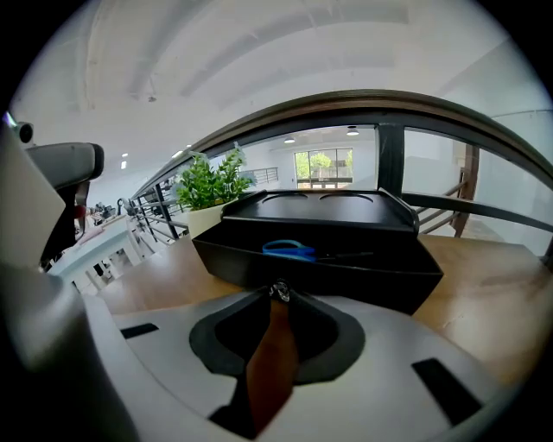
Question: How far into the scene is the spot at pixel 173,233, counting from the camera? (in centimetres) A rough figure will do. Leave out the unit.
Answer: 115

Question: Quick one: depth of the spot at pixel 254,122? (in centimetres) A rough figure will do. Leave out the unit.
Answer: 32

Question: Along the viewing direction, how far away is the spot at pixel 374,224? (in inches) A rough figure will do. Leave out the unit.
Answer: 5

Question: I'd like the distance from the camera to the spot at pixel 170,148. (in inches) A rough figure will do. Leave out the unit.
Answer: 172

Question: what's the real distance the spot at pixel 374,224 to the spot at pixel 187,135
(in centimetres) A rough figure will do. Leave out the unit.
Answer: 672

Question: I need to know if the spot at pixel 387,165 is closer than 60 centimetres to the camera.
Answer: Yes

